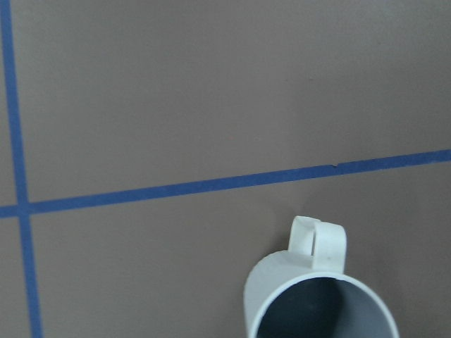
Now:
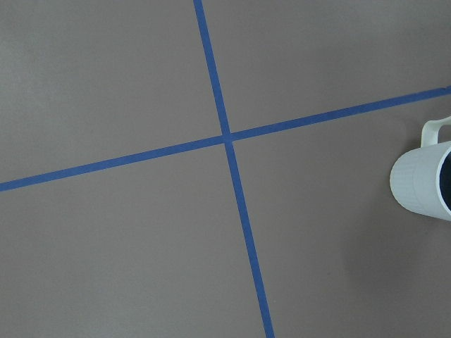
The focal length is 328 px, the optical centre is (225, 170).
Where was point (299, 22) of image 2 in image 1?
[140, 57]
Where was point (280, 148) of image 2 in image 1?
[95, 231]
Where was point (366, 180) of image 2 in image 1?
[212, 288]
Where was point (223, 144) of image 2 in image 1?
[16, 218]
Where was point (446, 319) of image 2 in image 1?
out of view
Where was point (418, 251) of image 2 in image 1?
out of view
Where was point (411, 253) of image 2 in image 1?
out of view
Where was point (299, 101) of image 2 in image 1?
[129, 166]
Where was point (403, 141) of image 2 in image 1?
[269, 237]
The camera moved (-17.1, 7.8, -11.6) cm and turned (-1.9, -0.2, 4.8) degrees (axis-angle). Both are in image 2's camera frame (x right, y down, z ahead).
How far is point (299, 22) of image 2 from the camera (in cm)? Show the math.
Same point in image 1: (140, 57)
Lens distortion: small
With the camera's turn undone = (140, 57) rotated by (1.9, 0.2, -4.8) degrees = (131, 52)
Disparity in x = 131 - 299 = -168 px
Pixels from centre = 131 - 225 = -94 px
Depth = (focal length · move right - pixels from centre · move ahead) / disparity = (328 · (-17.1) - (-94) · (-11.6)) / (-168) = (-5608.8 - 1090.4) / (-168) = -6699.2 / (-168) = 39.9 cm
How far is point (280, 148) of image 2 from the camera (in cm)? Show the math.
Same point in image 1: (95, 231)
Lens distortion: small
With the camera's turn undone = (95, 231) rotated by (1.9, 0.2, -4.8) degrees = (102, 230)
Disparity in x = 102 - 280 = -178 px
Pixels from centre = 102 - 225 = -123 px
Depth = (focal length · move right - pixels from centre · move ahead) / disparity = (328 · (-17.1) - (-123) · (-11.6)) / (-178) = (-5608.8 - 1426.8) / (-178) = -7035.6 / (-178) = 39.5 cm
